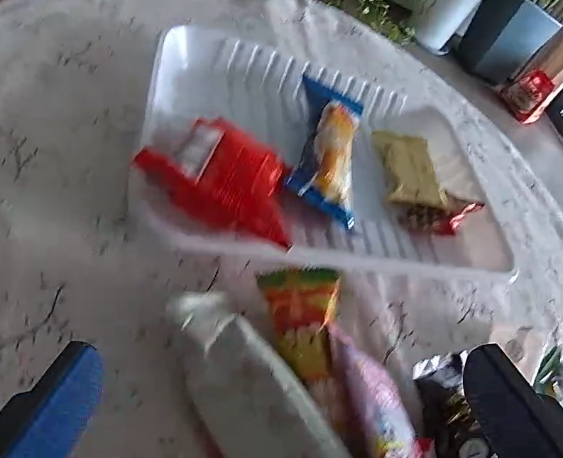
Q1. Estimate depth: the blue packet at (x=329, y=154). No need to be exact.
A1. About 28 centimetres.

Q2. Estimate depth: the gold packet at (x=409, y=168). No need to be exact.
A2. About 34 centimetres.

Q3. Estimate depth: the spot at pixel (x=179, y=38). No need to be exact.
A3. About 30 centimetres.

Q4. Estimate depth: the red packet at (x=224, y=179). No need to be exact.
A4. About 20 centimetres.

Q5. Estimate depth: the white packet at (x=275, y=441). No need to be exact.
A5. About 17 centimetres.

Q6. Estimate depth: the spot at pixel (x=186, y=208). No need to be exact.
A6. About 20 centimetres.

